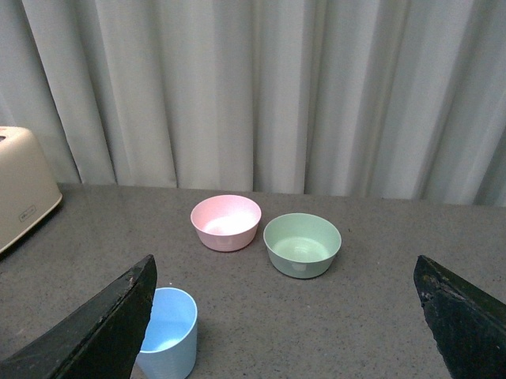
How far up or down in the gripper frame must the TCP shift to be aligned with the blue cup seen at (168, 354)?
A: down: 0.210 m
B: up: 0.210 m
A
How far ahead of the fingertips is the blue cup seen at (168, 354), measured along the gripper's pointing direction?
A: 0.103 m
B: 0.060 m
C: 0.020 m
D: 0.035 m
A
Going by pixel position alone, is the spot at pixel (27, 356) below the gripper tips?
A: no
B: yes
B
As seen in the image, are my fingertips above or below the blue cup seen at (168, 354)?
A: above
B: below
A
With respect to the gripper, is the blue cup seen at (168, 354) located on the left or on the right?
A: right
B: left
B
